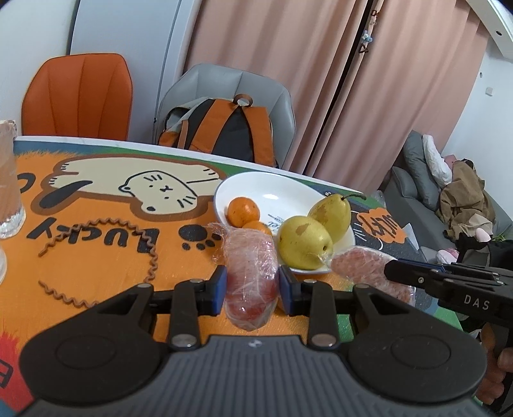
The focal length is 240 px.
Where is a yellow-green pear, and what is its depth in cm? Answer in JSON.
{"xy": [305, 245], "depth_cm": 25.5}
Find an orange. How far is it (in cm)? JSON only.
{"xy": [243, 210], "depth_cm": 29.9}
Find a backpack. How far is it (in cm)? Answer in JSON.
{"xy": [218, 126], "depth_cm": 68.3}
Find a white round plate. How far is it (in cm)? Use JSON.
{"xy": [280, 197], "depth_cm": 39.4}
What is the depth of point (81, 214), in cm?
25.6
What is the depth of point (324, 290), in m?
0.093
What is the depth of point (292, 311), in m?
0.102
